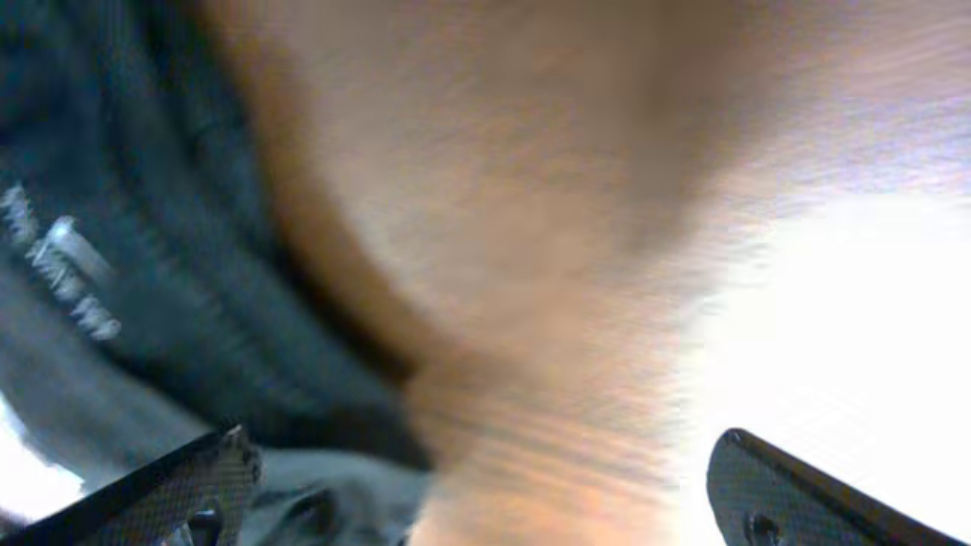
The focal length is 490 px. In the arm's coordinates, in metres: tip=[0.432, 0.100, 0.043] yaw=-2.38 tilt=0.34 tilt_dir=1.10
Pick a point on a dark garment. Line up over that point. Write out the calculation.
Dark garment: pixel (163, 334)
Spot straight below the gripper: (540, 308)
Error right in the picture ~ -0.125 m
Error up in the picture ~ -0.026 m
Picture right, in the arm's axes = (cos(yaw), sin(yaw)) = (cos(-2.38), sin(-2.38)) = (-0.724, -0.690)
Picture up, in the arm's axes = (-sin(yaw), cos(yaw)) = (0.690, -0.724)
Move = error right * picture right + error up * picture up = -0.125 * (-0.724, -0.690) + (-0.026) * (0.690, -0.724) = (0.073, 0.105) m
Target = tip + move = (0.432, 0.100) + (0.073, 0.105) = (0.505, 0.205) m
Distance to move = sqrt(0.073**2 + 0.105**2) = 0.128 m
Lined up to begin with (within 0.02 m)? 0.128 >= 0.02, so no
